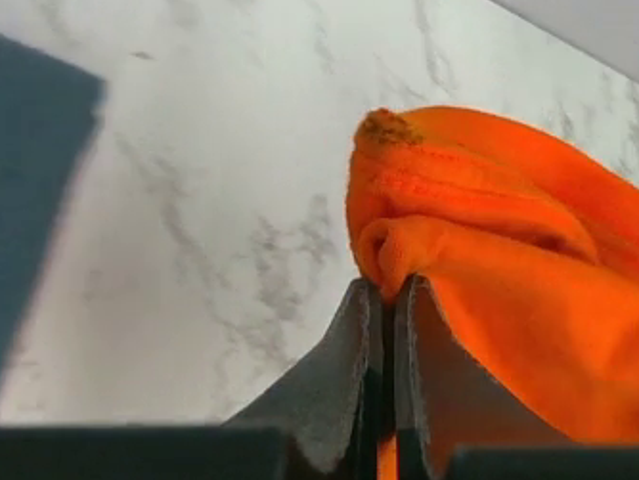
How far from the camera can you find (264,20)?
528mm

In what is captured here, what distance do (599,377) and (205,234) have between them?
349 mm

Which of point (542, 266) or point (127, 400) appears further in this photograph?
point (127, 400)

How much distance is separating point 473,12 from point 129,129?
0.31 metres

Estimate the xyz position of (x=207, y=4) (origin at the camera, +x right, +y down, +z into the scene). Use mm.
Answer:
(-75, -159, 510)

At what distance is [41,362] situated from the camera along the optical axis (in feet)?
1.43

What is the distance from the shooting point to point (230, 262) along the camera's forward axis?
0.49m

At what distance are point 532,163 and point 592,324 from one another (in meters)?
0.04

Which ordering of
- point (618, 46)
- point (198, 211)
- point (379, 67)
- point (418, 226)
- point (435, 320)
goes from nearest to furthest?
point (435, 320) → point (418, 226) → point (198, 211) → point (379, 67) → point (618, 46)

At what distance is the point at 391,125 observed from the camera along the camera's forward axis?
0.14 metres

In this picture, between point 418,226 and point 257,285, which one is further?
point 257,285

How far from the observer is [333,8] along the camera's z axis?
55.5cm

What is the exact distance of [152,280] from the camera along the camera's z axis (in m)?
0.47

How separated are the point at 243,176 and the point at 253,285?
72mm

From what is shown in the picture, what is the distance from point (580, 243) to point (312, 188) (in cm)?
37.5

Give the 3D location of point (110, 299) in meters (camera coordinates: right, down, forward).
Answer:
(-0.121, 0.034, 0.456)

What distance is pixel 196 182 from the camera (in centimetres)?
49.0

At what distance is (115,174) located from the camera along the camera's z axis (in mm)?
468

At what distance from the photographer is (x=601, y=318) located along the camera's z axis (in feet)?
0.53

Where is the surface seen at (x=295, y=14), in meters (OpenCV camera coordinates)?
(-0.017, -0.163, 0.540)

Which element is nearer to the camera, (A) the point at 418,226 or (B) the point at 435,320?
(B) the point at 435,320

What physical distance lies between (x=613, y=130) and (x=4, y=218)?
1.783 feet

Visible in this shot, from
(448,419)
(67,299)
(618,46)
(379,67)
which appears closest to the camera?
(448,419)
